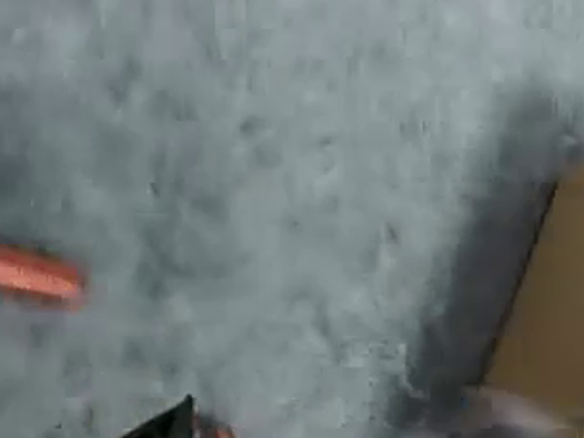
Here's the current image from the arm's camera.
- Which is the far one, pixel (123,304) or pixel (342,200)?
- pixel (342,200)
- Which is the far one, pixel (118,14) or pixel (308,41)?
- pixel (308,41)
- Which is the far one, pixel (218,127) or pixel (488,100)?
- pixel (488,100)
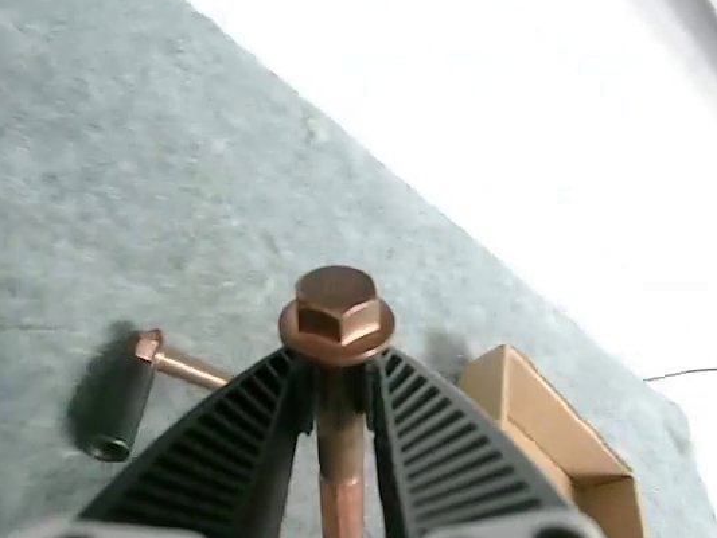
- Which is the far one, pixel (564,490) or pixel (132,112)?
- pixel (564,490)
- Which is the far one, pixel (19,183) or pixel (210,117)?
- pixel (210,117)
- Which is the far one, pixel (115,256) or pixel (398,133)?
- pixel (398,133)
